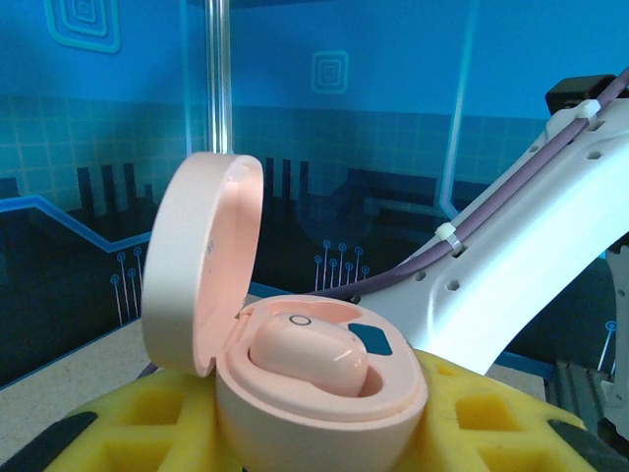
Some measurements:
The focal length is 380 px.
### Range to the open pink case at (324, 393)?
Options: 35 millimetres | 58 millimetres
58 millimetres

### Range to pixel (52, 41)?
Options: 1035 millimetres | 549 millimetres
549 millimetres

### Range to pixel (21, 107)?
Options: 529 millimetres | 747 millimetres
529 millimetres

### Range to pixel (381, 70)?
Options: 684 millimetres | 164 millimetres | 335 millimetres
684 millimetres

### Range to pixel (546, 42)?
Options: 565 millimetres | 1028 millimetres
565 millimetres

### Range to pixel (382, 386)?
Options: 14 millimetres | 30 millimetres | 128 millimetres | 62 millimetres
62 millimetres

